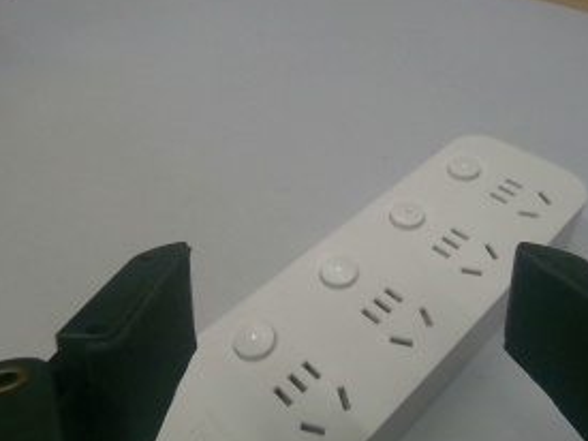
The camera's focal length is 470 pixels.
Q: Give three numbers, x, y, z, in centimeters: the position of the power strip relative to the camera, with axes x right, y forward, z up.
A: [1.0, 15.7, -4.0]
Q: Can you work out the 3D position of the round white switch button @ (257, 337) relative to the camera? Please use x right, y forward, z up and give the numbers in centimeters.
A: [-1.4, 16.2, -3.3]
